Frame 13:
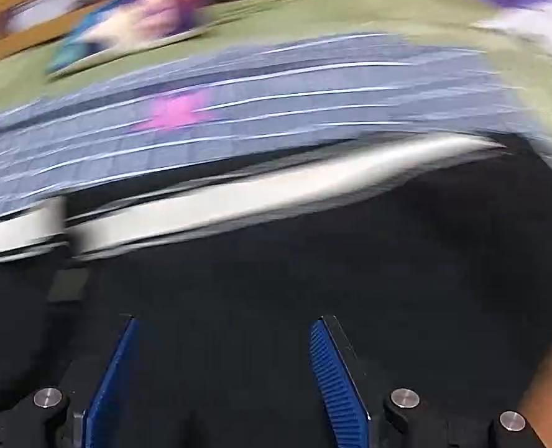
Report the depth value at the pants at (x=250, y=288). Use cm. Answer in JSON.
{"value_cm": 22.4}
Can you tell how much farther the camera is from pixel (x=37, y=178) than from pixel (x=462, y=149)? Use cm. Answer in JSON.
{"value_cm": 13.2}
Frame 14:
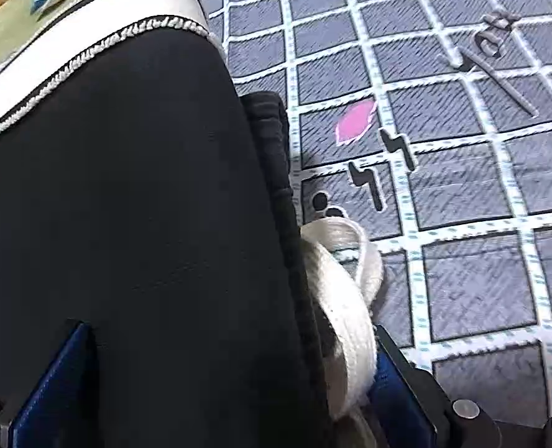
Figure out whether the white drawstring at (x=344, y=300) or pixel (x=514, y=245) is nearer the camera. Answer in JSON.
{"value": "white drawstring at (x=344, y=300)"}
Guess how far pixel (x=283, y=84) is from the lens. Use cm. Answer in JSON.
{"value_cm": 19.2}
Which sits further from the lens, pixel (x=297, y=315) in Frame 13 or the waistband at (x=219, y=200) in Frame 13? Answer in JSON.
{"value": "waistband at (x=219, y=200) in Frame 13"}
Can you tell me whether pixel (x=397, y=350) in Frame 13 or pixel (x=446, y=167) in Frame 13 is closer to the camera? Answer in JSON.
{"value": "pixel (x=397, y=350) in Frame 13"}
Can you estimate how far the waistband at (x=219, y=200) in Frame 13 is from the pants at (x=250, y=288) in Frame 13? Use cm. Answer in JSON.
{"value_cm": 7.6}
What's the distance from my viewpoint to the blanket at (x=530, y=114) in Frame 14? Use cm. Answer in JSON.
{"value_cm": 13.4}
